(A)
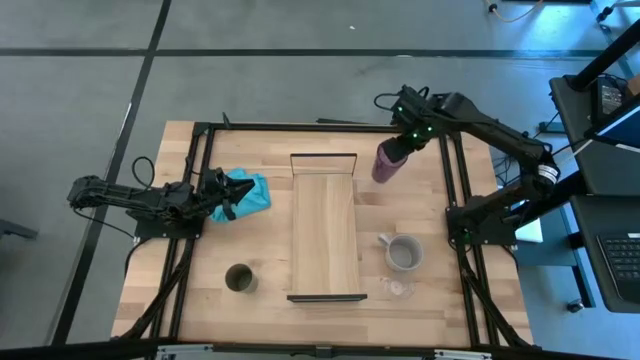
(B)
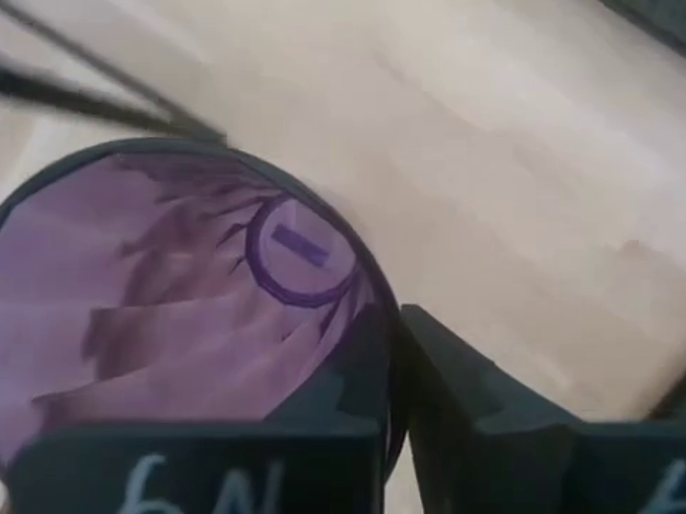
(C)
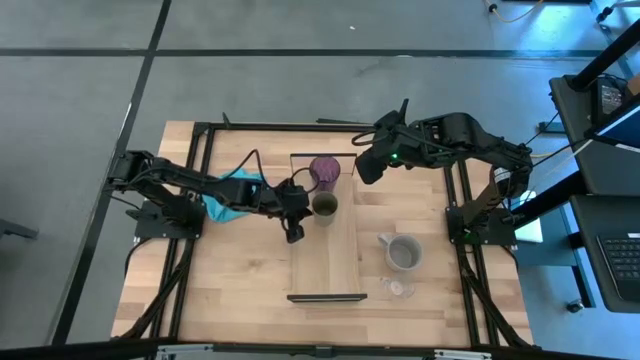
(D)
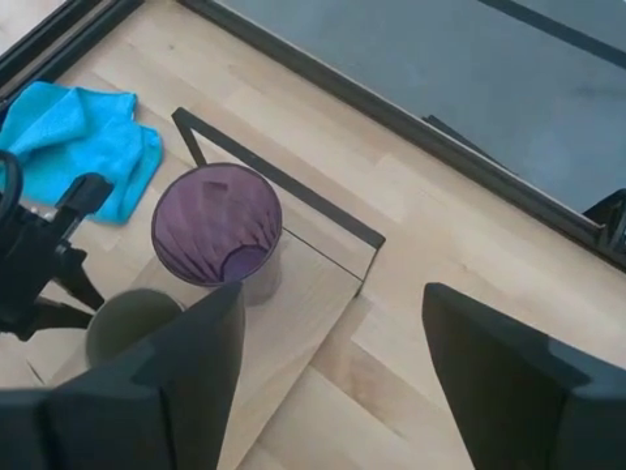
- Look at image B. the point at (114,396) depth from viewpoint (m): 0.13
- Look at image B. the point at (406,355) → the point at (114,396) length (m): 0.09
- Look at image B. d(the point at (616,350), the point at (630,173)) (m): 0.11
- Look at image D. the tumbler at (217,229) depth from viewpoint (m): 0.39
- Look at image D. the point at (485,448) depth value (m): 0.08
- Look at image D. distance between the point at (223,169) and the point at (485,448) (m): 0.26
